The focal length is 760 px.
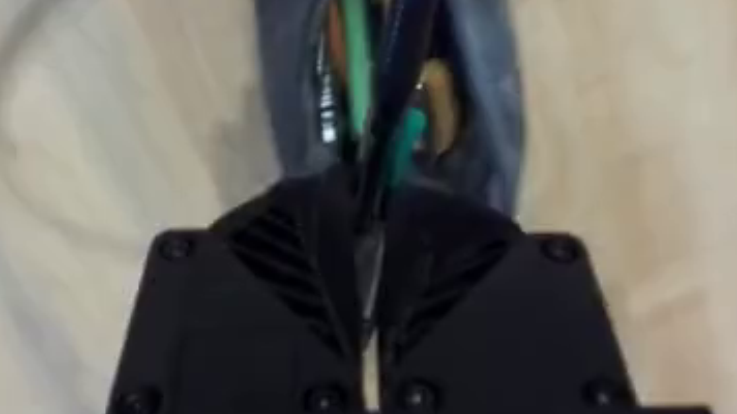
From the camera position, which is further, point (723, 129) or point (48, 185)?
point (723, 129)

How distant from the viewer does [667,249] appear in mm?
418

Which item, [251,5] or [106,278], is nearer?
[251,5]

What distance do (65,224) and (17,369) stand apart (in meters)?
0.08

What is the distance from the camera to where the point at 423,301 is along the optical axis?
0.458ft

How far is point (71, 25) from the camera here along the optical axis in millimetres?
324

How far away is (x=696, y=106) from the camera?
0.39m

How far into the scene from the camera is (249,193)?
36.6cm

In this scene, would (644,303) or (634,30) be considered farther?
(644,303)

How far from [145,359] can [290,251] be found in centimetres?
4.0

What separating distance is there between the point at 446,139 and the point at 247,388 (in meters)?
0.23

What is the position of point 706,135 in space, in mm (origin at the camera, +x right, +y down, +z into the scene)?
(177, -38, 396)

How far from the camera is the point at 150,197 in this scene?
1.179ft

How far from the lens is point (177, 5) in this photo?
0.33 m

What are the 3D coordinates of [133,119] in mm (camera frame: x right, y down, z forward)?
(-108, -40, 344)

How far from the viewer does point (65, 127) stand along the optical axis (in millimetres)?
340

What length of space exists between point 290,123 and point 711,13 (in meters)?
0.22

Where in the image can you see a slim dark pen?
(396, 23)
